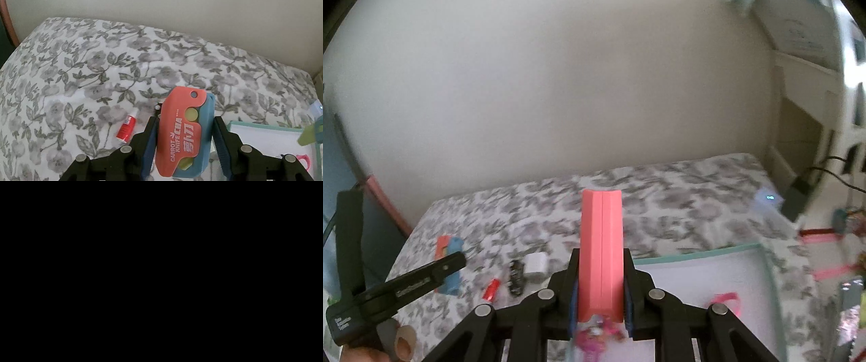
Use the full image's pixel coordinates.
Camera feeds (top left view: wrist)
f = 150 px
1. open gripper how much for the folded carrot knife at (184, 134), in inches? Format: JSON
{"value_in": 1.6}
2. Depth-wise, the folded carrot knife at (184, 134) or the small red bottle at (126, 129): which comes first? Format: JSON
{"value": "folded carrot knife"}
